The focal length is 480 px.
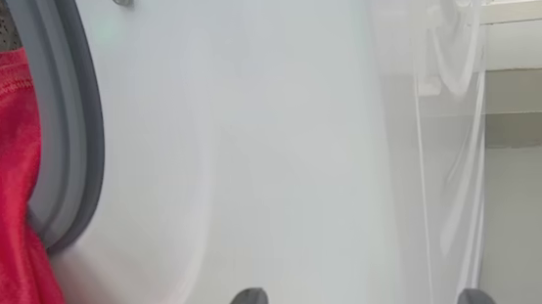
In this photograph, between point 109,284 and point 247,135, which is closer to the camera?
point 247,135

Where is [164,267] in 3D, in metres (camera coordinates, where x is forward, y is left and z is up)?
(0.306, 0.067, -0.072)

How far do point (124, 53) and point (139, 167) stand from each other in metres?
0.062

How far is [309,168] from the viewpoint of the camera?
216 millimetres

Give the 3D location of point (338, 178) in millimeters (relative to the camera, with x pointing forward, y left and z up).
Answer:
(212, -29, -11)

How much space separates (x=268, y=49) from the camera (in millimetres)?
201

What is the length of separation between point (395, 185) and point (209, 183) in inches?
3.63

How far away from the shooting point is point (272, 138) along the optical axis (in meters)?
0.217

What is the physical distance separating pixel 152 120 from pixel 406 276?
0.148 m

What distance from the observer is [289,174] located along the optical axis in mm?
221

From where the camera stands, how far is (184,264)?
288 millimetres

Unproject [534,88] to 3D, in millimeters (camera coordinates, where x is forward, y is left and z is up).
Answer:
(1032, -574, 146)

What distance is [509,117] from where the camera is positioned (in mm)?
963

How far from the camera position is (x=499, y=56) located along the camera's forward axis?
3.593ft

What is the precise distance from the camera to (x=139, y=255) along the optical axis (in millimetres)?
316

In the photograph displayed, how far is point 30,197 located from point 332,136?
192 millimetres

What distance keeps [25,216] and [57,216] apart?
0.016 meters

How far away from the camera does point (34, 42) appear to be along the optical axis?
0.263 m

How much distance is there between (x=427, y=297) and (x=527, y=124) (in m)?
0.822

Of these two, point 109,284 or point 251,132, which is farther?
point 109,284
